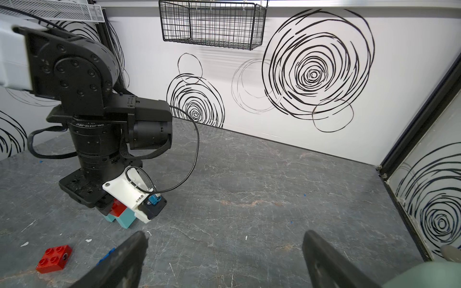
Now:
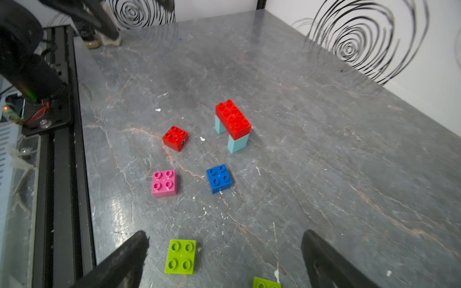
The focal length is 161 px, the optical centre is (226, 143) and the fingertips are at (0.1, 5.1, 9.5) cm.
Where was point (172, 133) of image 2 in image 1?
[47, 256]
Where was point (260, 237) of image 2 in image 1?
[161, 282]
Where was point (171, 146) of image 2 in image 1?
[50, 269]
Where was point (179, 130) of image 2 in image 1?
[57, 248]
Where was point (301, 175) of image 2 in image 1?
[183, 214]
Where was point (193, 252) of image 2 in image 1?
out of view
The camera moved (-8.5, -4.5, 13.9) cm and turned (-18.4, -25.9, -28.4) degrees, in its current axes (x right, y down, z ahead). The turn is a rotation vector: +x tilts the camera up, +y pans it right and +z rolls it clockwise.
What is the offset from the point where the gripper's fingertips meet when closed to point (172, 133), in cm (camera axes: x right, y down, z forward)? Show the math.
In image 1: (47, 256)
Lens distortion: small, but non-square pixels can throw off triangulation
Estimated depth ≈ 28.4 cm
Right of the camera = (x - centre x) · depth / focal length = (172 - 226) · 28.4 / 161 = -9.5 cm
Down from the camera = (y - centre y) · depth / focal length = (133 - 143) · 28.4 / 161 = -1.8 cm
Offset = (right, down, depth) - fingertips = (-9.5, -1.8, 28.4) - (0.1, 5.1, 9.5) = (-9.6, -6.9, 18.9) cm
Between the fingers? no
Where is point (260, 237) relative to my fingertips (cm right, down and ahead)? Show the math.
In image 1: (161, 282)
Lens distortion: small
With the camera's turn undone = (161, 282) rotated by (18.4, 25.9, 28.4) degrees = (207, 182)
Parallax in y = 182 - 237 = -55 px
Pixels from centre = 182 - 143 = 39 px
Depth = (focal length · move down - pixels from centre · move ahead) / parallax = (161 · (-4.5) - 39 · 13.9) / (-55) = (-724.5 - 542.1) / (-55) = -1266.6 / (-55) = 23.0 cm
Right of the camera ≈ 5.0 cm
Down from the camera ≈ 12.4 cm
Offset = (right, down, depth) - fingertips = (5.0, 12.4, 23.0) - (0.1, 5.1, 9.5) = (4.9, 7.3, 13.5) cm
Between the fingers? no
